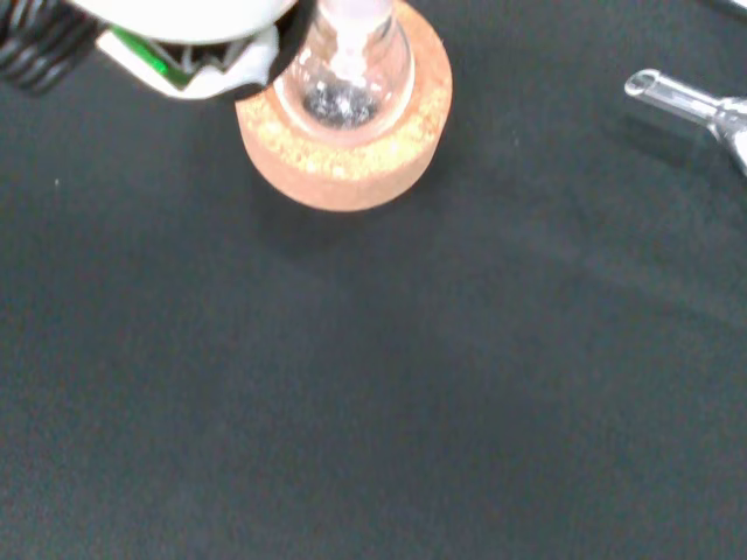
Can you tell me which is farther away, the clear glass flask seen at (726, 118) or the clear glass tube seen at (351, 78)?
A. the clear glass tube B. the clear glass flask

B.

